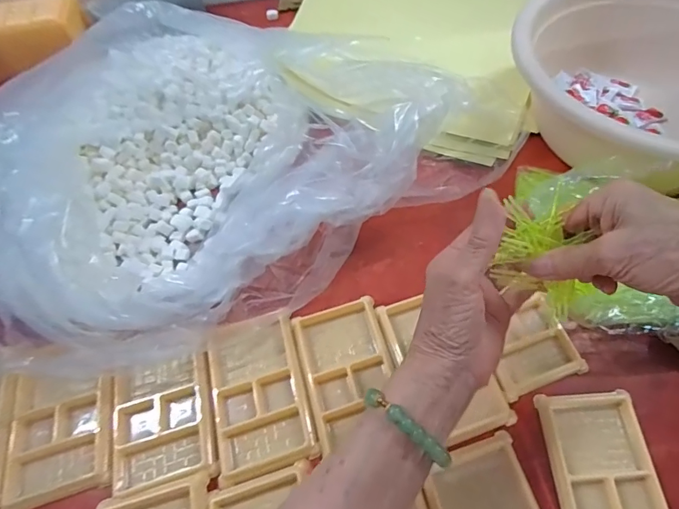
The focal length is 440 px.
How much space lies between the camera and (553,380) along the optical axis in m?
0.362

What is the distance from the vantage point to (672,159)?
1.207 feet

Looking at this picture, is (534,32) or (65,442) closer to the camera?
(65,442)

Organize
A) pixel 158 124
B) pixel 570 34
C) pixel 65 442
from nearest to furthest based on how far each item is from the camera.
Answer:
pixel 65 442
pixel 158 124
pixel 570 34

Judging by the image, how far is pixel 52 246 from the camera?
16.36 inches

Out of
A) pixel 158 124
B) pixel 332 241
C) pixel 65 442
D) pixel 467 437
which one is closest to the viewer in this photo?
pixel 467 437

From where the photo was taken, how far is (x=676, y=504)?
0.301 metres

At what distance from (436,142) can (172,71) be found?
0.321 m

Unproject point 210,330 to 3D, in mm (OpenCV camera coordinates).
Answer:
(-113, 69, 420)

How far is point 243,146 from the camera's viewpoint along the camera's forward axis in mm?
551

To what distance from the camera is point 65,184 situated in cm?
47.6

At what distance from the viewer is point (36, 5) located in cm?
68.3

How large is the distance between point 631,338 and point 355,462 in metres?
0.290

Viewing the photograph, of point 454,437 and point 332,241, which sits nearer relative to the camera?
point 454,437

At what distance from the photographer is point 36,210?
16.28 inches

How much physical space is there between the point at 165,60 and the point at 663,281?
1.805 feet

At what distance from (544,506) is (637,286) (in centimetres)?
19.9

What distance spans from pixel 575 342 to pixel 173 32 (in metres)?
0.581

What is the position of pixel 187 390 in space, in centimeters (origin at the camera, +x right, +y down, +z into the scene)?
(-12.9, 11.8, 40.5)

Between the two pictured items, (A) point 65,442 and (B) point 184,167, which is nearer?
(A) point 65,442

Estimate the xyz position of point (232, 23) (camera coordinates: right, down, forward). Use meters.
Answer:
(-0.133, -0.300, 0.594)

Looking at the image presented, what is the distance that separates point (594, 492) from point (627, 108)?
1.527ft

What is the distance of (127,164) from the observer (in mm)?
537
